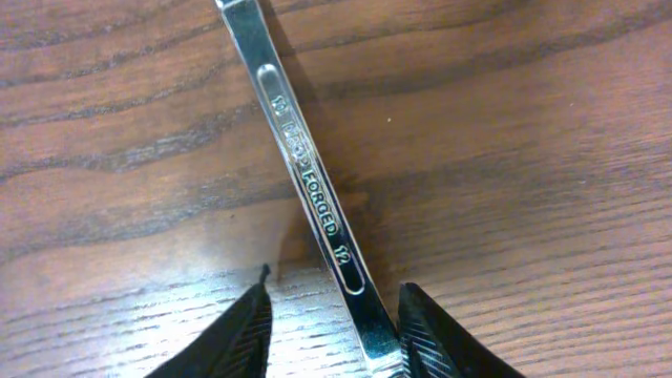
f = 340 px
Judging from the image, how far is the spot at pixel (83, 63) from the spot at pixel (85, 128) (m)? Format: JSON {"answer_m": 0.019}
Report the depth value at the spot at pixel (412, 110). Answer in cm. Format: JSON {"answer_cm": 10.1}
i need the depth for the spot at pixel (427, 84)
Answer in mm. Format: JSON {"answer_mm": 100}
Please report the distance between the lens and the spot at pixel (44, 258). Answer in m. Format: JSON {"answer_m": 0.105}
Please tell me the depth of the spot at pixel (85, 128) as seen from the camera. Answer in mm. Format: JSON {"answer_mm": 101}
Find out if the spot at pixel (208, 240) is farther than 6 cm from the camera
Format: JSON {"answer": true}
